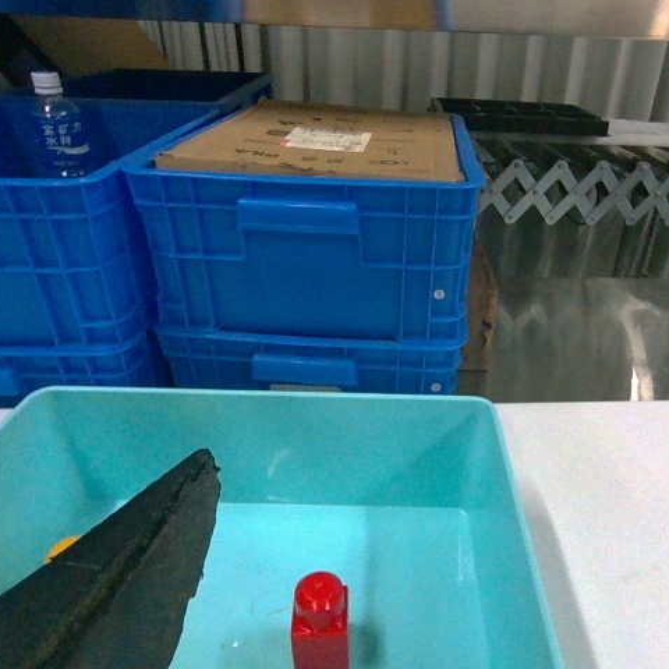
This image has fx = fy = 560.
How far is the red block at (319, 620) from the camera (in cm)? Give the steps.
Actual span ≈ 3.0 cm
Edge pixels: (291, 620), (347, 620)
Span in the image = 347 − 291 = 56 px
Distance = focal length × actual span ÷ span in the image = 560 × 3.0 ÷ 56 = 30.0 cm
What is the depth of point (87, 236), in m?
0.471
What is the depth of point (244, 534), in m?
0.399
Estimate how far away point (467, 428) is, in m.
0.389
